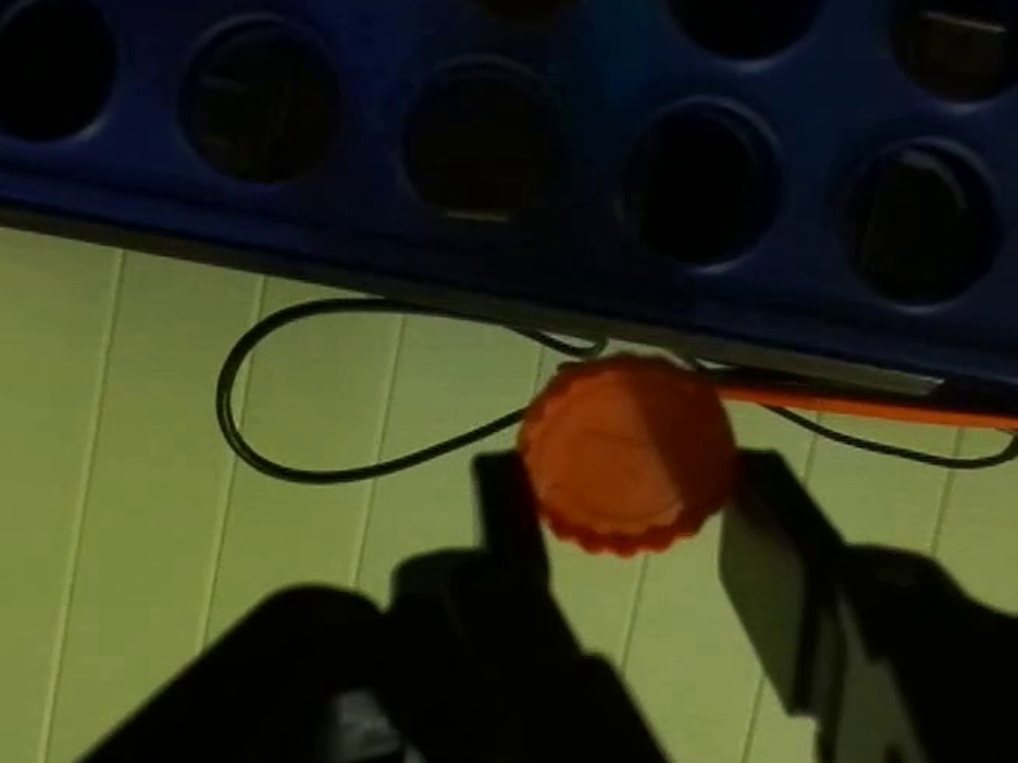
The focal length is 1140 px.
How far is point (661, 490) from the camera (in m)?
0.15
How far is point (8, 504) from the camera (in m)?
0.68
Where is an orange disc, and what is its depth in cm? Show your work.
Pixel: (627, 434)
Endpoints: (532, 485), (728, 420)
Span in pixels = sqrt((728 - 532)**2 + (485 - 420)**2) = 206 px
Actual span ~ 2.8 cm
Depth = focal length * actual span / span in pixels = 1140 * 2.8 / 206 = 15.5 cm
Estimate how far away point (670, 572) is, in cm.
66.7
